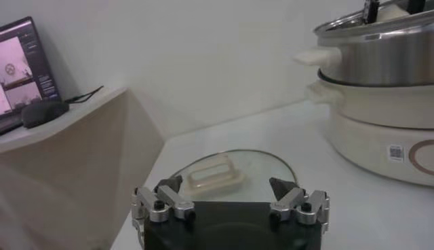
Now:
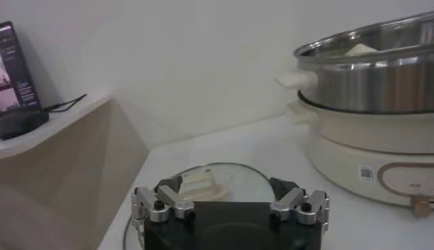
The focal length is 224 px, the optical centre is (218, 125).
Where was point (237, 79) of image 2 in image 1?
[252, 65]
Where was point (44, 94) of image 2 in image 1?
[63, 87]
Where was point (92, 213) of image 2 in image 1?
[112, 203]
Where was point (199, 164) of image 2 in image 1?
[217, 151]
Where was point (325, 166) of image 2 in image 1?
[348, 149]
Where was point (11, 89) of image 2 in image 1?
[34, 82]
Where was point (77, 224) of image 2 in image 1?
[99, 214]
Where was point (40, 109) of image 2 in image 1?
[60, 100]
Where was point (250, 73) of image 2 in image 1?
[266, 58]
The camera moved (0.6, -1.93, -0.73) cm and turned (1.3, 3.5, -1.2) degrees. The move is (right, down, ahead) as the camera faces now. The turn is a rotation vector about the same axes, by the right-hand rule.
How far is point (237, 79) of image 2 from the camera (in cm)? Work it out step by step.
Same point in image 1: (252, 65)
Lens distortion: small
With the camera's turn undone = (252, 65) rotated by (-1.3, -3.5, 1.2) degrees = (239, 71)
Disparity in y = 71 − 79 = -8 px, too small to triangulate
Estimated depth ≈ 66.0 cm
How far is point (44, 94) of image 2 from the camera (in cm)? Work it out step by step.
Same point in image 1: (63, 87)
Lens distortion: small
With the camera's turn undone = (63, 87) rotated by (-1.3, -3.5, 1.2) degrees = (43, 87)
Disparity in y = 87 − 94 = -7 px, too small to triangulate
Estimated depth ≈ 68.3 cm
